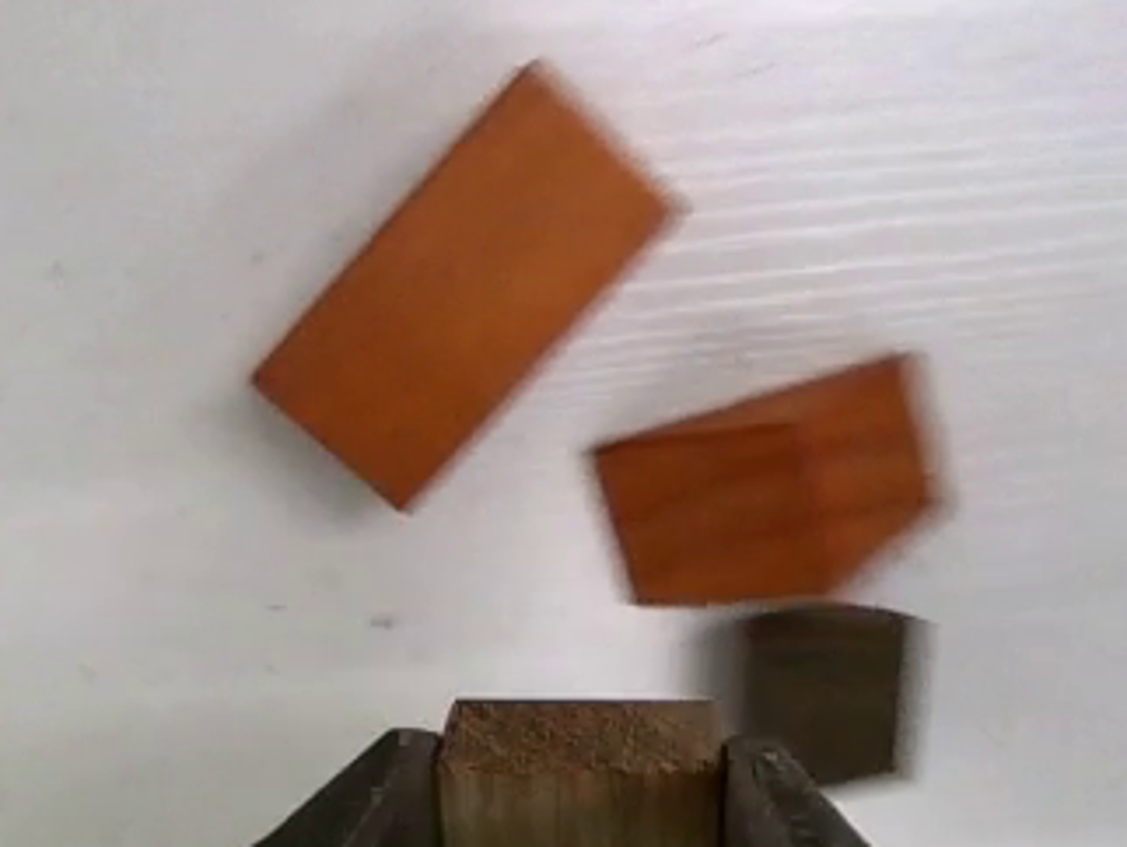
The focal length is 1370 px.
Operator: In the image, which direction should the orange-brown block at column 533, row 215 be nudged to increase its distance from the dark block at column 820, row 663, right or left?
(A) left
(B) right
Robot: A
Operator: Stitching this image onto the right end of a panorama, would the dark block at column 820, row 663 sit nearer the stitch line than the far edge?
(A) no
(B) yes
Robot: A
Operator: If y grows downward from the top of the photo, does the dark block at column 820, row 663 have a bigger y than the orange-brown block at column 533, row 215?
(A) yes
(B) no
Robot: A
